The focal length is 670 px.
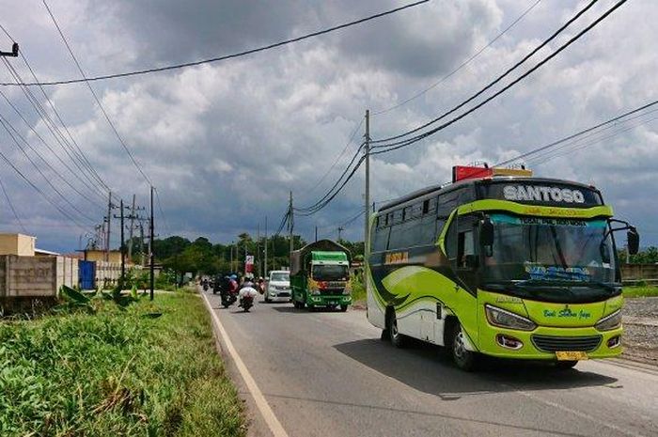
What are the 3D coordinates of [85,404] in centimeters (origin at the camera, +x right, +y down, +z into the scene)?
(-245, 187, 673)

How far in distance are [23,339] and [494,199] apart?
7.60 meters

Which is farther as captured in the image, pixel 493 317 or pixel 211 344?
pixel 211 344

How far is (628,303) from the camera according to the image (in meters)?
31.7

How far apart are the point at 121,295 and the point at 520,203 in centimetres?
1467

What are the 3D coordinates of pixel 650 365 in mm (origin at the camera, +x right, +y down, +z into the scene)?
(5785, 2635, 12023)

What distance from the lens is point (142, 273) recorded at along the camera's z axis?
7381 centimetres

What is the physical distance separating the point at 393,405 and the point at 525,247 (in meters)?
3.36

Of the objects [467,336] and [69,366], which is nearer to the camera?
[69,366]

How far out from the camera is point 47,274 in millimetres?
31734

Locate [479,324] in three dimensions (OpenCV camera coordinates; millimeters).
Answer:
(2260, 1591, 10023)

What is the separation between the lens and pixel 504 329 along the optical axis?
9688 millimetres

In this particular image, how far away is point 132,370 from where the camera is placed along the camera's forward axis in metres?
8.85

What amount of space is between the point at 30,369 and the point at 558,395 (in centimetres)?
668

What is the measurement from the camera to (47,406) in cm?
641

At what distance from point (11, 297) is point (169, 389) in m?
26.8

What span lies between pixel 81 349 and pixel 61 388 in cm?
283

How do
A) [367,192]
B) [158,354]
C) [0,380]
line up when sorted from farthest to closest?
[367,192]
[158,354]
[0,380]

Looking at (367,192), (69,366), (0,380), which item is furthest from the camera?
(367,192)

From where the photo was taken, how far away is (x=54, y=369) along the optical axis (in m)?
8.55

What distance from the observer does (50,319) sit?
1307cm

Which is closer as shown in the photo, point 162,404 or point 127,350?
point 162,404

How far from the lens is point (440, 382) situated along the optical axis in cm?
1002
